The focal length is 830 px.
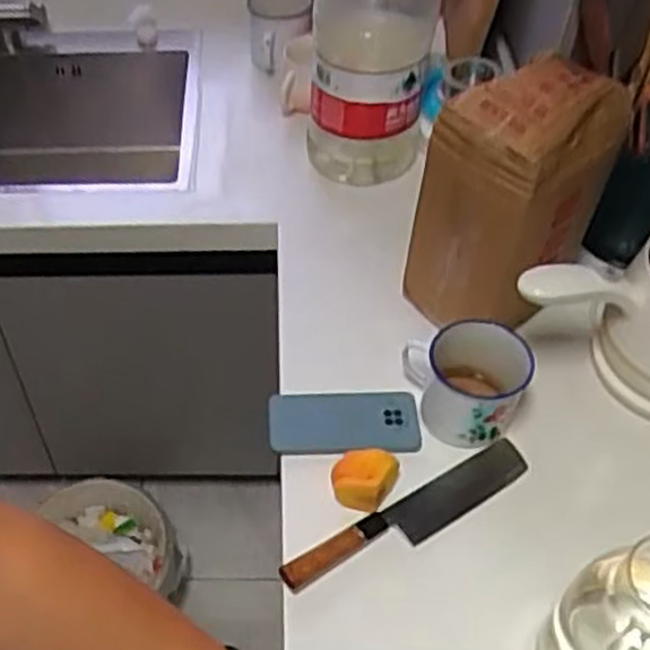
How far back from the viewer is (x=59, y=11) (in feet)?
4.843

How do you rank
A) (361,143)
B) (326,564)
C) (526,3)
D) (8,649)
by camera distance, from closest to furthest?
(8,649) < (326,564) < (361,143) < (526,3)

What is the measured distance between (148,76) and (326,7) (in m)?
0.378

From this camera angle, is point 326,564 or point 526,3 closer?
point 326,564

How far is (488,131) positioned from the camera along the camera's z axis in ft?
2.835

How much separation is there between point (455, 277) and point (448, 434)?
18.5 cm

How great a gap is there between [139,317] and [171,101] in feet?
1.342

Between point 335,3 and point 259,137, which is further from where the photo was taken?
point 259,137

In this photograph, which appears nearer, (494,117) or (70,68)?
(494,117)

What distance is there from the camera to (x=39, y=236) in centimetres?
117.0

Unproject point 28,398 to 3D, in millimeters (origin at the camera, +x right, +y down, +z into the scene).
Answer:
(-514, 127, 1389)

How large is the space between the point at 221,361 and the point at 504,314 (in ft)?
1.855

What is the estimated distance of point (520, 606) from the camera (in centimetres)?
80.3

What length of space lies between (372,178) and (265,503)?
0.779 meters

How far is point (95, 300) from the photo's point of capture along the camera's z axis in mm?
1273

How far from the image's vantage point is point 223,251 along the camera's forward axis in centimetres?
120.1

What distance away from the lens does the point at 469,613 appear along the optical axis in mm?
805

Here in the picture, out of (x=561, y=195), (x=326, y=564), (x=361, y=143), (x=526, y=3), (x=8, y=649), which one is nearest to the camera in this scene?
(x=8, y=649)

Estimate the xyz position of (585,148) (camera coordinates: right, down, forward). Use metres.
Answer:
(0.256, -0.172, 0.898)

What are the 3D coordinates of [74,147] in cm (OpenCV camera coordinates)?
(-46.8, -32.7, 154.8)

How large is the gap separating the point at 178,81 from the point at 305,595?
0.967m

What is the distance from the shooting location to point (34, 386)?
1.378 m

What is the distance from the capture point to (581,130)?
2.877 ft
